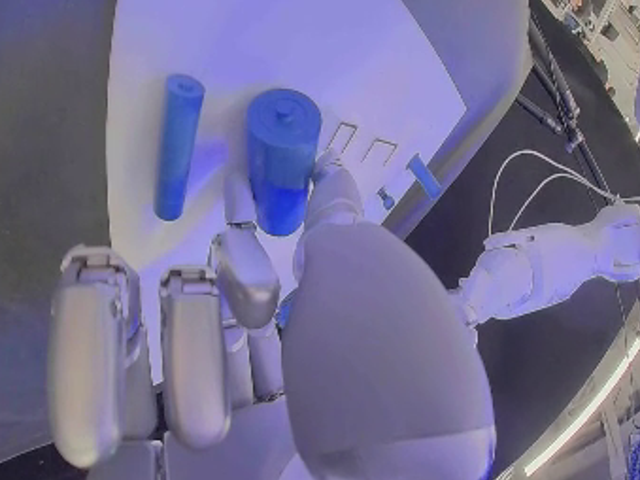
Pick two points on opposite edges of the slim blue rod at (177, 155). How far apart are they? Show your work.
Actual size ≈ 5.0 cm
Opposite edges: (171, 220), (186, 76)
Size in the image = √((186 − 171)² + (220 − 76)²) = 145 px
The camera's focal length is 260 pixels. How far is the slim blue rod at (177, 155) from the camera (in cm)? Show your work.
Depth = focal length × actual size / size in the image = 260 × 5.0 / 145 = 9.0 cm
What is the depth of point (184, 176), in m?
0.096
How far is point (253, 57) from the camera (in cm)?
9.2
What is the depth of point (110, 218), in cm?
10.0
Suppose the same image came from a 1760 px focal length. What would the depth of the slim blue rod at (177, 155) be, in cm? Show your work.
Depth = focal length × actual size / size in the image = 1760 × 5.0 / 145 = 60.7 cm
